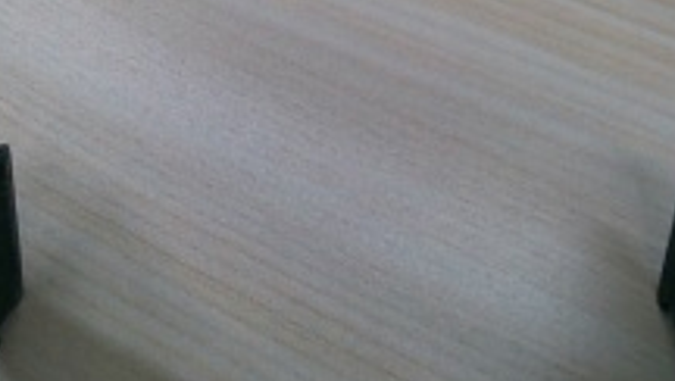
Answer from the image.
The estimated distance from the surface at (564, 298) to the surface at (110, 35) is 8cm.
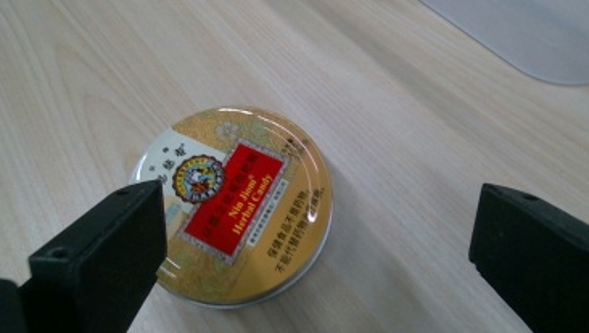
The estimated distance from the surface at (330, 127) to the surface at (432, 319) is 8cm.
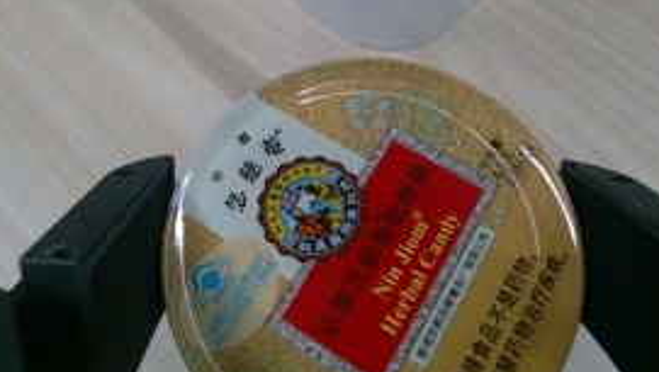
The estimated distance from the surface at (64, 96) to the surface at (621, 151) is 20cm.
